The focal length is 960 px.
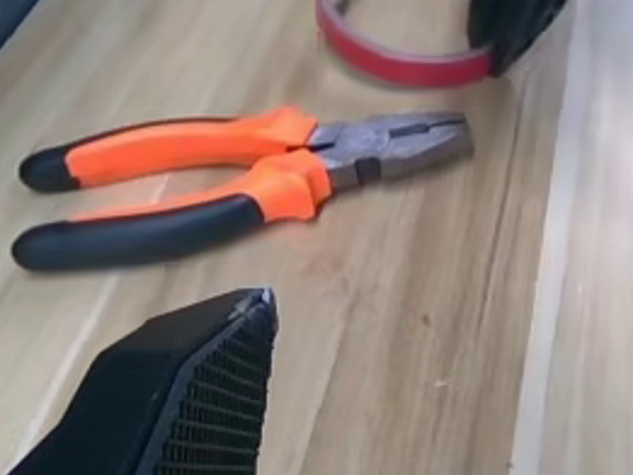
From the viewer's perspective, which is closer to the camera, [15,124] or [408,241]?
[408,241]

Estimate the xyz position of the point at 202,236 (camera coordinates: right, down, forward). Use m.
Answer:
(-0.036, 0.000, 0.325)

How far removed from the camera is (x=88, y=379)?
81mm

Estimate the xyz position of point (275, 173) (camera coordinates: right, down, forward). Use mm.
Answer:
(-13, -22, 332)

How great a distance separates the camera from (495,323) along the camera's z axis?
0.964 feet

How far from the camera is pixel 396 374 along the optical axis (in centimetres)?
28.7

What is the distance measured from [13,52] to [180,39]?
0.225 feet

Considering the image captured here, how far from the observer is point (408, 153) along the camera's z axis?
0.335 m

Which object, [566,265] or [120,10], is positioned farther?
[120,10]

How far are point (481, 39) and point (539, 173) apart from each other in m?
0.062

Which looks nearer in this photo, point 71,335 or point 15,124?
point 71,335

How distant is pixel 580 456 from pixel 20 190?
0.719 ft

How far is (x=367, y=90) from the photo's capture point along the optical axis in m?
0.382

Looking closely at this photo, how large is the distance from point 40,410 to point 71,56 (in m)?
0.173

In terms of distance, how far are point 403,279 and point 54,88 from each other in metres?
0.176

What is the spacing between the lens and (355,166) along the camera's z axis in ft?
1.095

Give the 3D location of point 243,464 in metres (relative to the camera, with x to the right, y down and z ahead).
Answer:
(-0.007, 0.022, 0.093)

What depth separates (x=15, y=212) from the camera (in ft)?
1.168

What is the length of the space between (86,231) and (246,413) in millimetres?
240

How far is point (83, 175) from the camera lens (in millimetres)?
353

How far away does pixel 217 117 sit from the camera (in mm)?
359
